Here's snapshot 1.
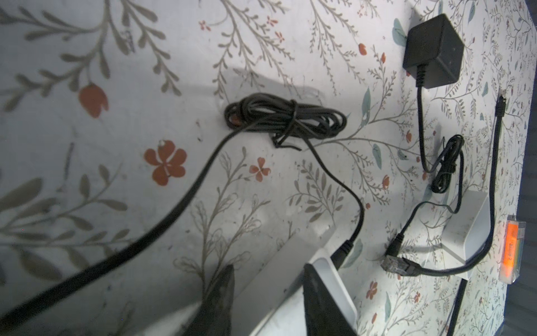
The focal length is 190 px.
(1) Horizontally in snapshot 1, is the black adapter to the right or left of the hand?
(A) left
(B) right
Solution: (B) right
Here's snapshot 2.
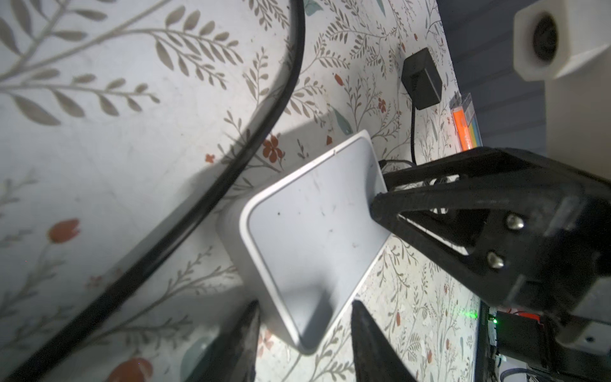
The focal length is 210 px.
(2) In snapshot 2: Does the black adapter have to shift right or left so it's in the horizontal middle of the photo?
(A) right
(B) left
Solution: (B) left
